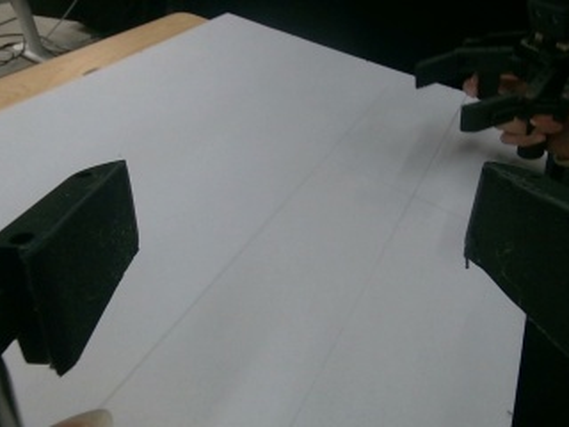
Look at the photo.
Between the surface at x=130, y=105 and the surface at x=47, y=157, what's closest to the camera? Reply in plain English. The surface at x=47, y=157 is nearer.
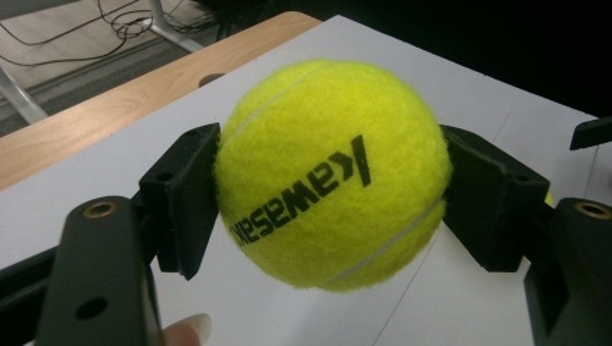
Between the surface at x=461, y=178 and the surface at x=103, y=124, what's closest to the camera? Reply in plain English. The surface at x=461, y=178 is nearer.
